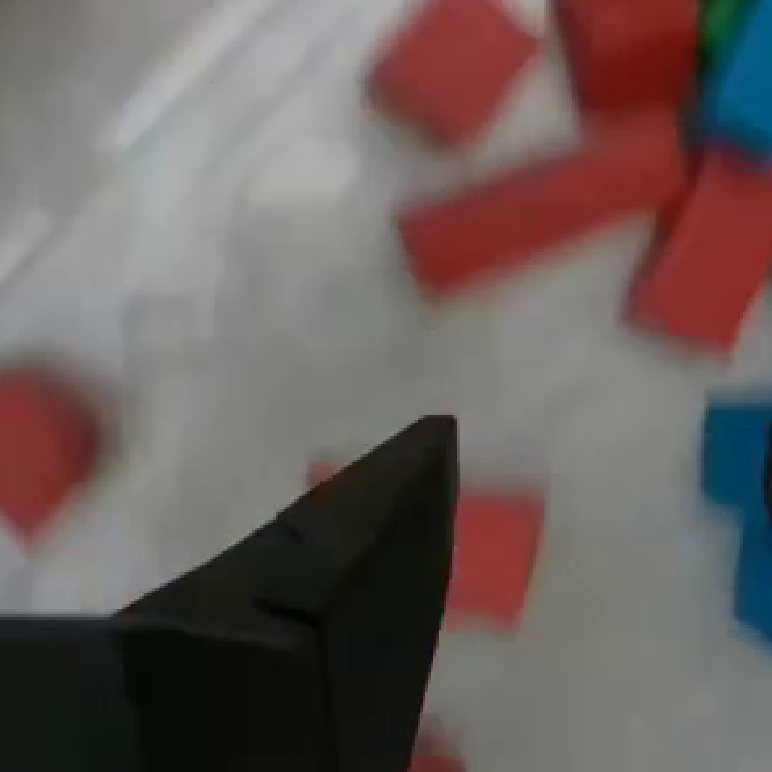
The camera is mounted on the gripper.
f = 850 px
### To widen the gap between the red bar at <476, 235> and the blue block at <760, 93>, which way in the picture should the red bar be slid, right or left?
left

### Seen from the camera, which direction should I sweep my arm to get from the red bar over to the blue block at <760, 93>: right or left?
right

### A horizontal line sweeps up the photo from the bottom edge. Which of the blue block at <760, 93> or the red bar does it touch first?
the red bar

